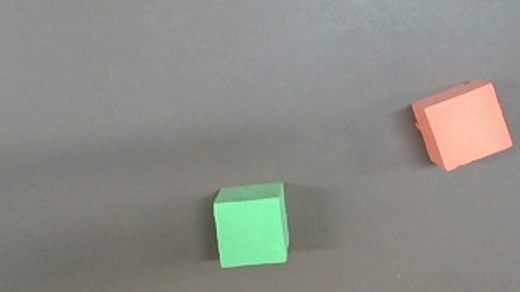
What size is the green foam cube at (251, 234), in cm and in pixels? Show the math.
Real size ~ 7.2 cm
Edge pixels: (247, 186), (254, 265)
Size in the image = sqrt((254 - 247)**2 + (265 - 186)**2) = 79 px
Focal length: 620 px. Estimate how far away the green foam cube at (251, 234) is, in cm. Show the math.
Depth = focal length * real size / size in the image = 620 * 7.2 / 79 = 56.5 cm
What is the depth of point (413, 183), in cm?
60.0
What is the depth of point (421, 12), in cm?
57.5
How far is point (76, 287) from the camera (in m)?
0.623
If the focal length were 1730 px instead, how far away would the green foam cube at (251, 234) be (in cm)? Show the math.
Depth = focal length * real size / size in the image = 1730 * 7.2 / 79 = 157.7 cm
